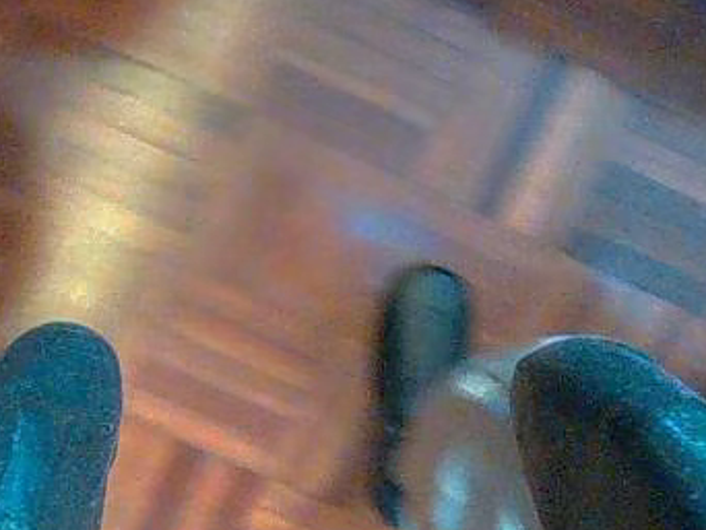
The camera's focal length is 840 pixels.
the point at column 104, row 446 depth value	8 cm
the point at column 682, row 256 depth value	66 cm
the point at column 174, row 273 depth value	61 cm
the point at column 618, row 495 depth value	8 cm
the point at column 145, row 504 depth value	63 cm
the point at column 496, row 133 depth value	63 cm
